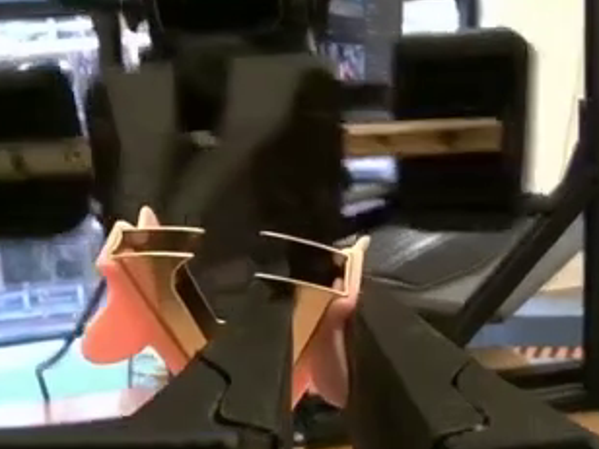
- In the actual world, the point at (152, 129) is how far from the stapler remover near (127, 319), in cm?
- 6.2 centimeters
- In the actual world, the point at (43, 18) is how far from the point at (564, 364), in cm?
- 298.5 centimeters
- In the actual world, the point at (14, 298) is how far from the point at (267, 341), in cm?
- 335.0 centimeters
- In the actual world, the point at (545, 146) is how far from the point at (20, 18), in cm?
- 263.4 centimeters
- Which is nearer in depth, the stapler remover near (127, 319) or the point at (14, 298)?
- The stapler remover near (127, 319)
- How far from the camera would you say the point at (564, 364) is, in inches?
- 26.9 inches
